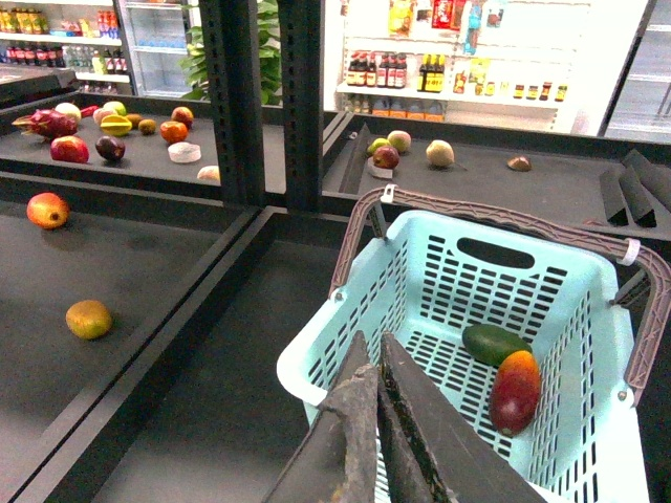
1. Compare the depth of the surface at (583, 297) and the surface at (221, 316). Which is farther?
the surface at (221, 316)
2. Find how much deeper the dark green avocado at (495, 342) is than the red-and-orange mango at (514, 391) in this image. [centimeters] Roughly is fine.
8 cm
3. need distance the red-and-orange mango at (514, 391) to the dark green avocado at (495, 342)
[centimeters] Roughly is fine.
9 cm
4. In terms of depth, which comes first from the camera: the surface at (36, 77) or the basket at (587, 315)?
the basket at (587, 315)
